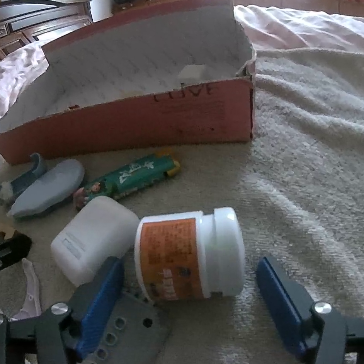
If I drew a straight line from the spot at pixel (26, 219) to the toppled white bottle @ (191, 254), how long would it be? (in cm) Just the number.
15.9
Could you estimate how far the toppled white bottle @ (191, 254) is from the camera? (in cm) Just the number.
8.6
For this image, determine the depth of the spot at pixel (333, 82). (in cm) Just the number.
21.3
